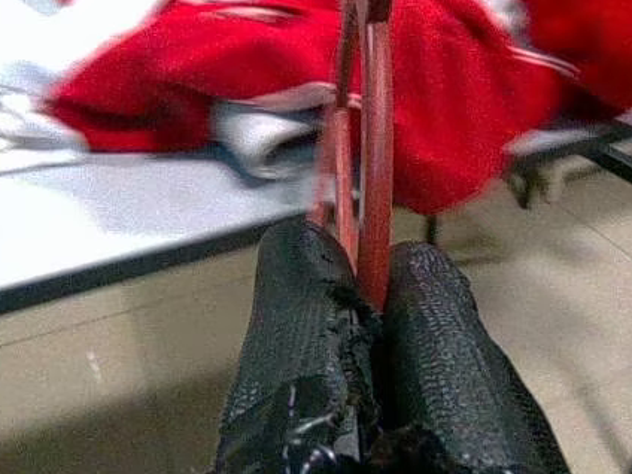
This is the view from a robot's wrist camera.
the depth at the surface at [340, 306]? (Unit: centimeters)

6.9

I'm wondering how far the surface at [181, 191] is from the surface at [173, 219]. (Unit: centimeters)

2.7

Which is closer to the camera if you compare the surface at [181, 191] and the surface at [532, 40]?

surface at [181, 191]

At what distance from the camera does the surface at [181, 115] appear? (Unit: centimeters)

33.5

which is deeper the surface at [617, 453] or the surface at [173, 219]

surface at [617, 453]

